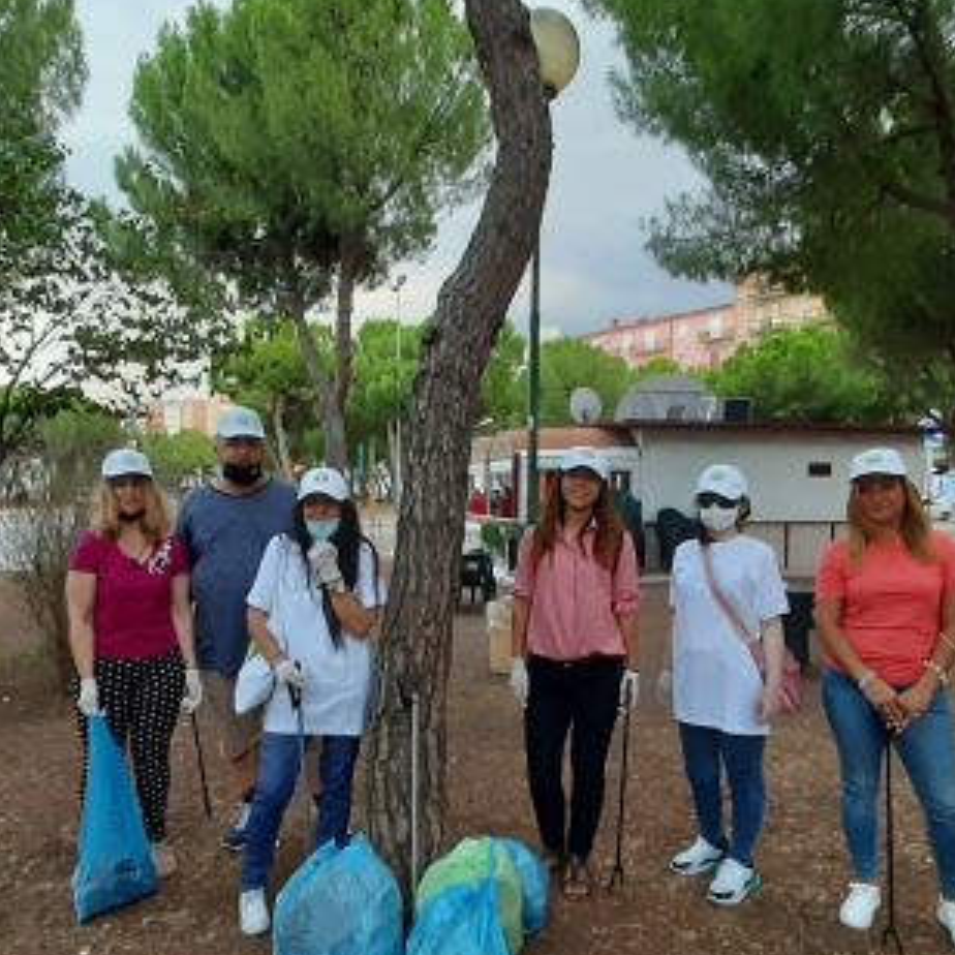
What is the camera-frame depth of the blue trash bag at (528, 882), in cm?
298.6
